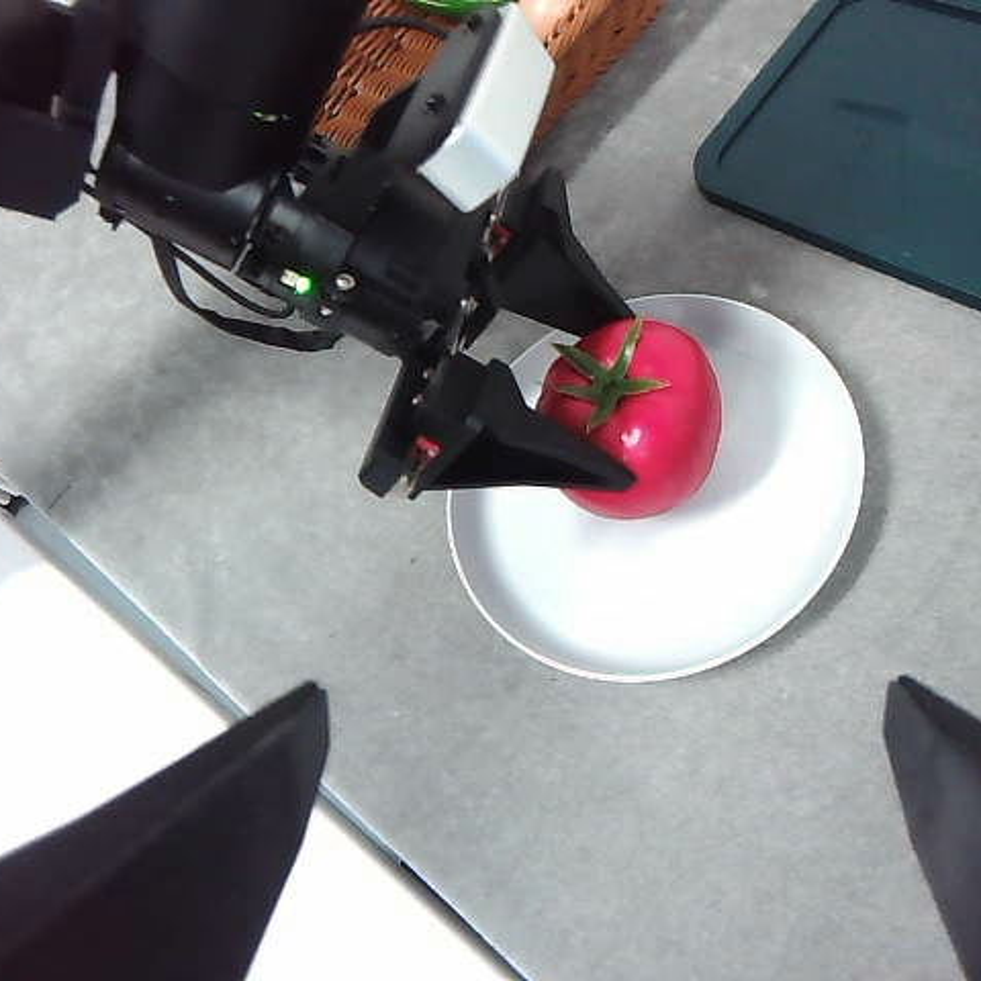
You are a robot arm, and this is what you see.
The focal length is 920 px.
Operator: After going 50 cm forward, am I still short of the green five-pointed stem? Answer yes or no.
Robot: no
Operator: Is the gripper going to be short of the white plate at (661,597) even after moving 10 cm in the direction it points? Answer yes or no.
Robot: yes
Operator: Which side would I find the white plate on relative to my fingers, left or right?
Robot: right
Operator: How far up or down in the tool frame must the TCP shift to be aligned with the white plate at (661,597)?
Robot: down 11.2 cm
